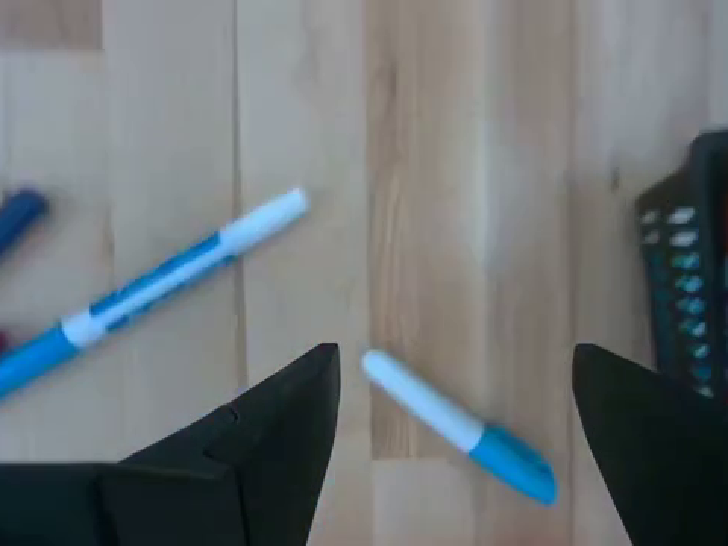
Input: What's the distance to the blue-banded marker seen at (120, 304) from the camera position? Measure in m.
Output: 0.167 metres
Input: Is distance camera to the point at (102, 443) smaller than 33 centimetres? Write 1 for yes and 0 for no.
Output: 1
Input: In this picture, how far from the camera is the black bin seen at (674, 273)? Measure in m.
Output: 0.152 metres
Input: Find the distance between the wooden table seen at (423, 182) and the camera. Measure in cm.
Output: 17.6 centimetres
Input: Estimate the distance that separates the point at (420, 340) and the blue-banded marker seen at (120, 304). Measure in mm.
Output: 102 millimetres
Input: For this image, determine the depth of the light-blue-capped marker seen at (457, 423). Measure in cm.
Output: 17.3 centimetres
